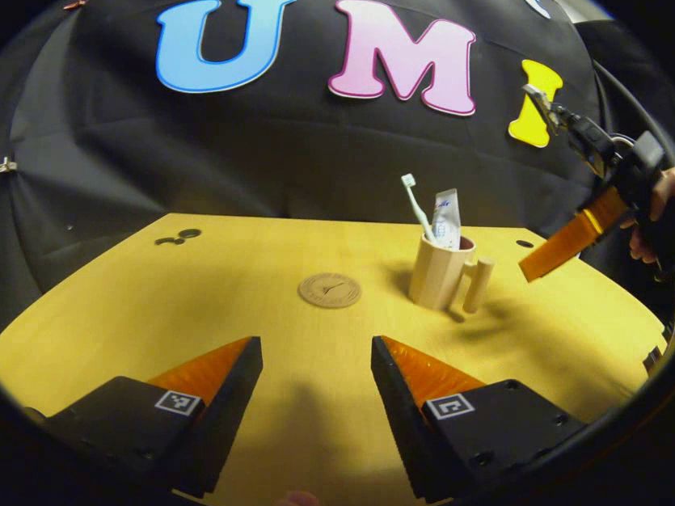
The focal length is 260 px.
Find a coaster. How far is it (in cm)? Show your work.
Location: (331, 291)
Endpoints: (297, 290), (361, 290)
Span in the image = 361 - 297 = 64 px
Real span: about 9.0 cm
Distance from the camera = focal length * real span / span in the image = 260 * 9.0 / 64 = 36.6 cm
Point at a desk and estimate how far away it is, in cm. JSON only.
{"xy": [193, 309], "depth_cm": 27.8}
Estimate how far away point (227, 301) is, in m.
0.304
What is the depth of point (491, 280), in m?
0.370
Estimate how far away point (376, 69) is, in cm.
45.4
